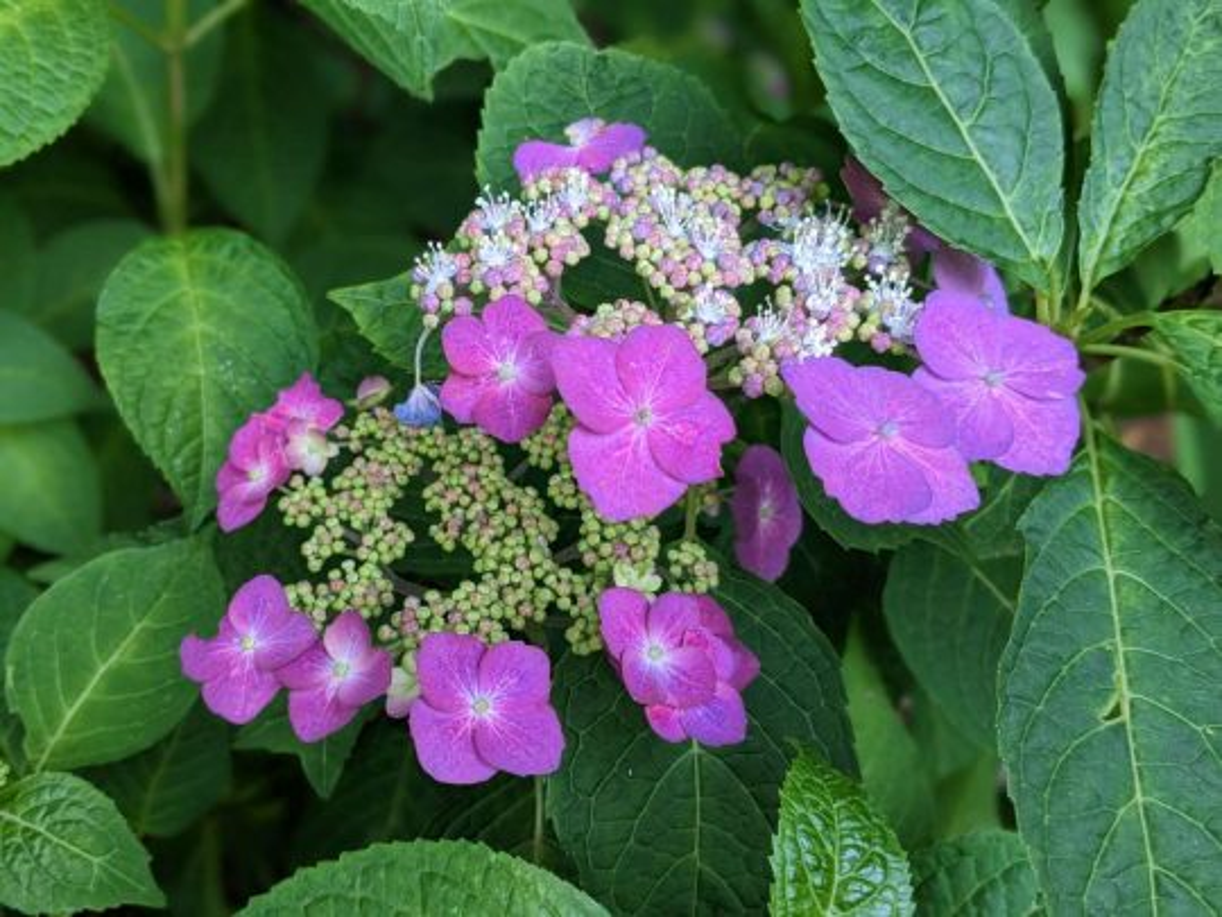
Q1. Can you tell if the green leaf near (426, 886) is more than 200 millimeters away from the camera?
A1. yes

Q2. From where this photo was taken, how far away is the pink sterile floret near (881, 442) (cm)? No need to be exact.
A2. 35 centimeters

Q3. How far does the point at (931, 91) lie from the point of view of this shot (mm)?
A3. 390 millimeters

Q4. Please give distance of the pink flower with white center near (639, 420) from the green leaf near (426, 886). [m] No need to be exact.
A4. 0.08 meters

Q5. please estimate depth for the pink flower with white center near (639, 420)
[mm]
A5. 343 millimeters

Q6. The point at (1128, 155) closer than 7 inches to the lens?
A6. no

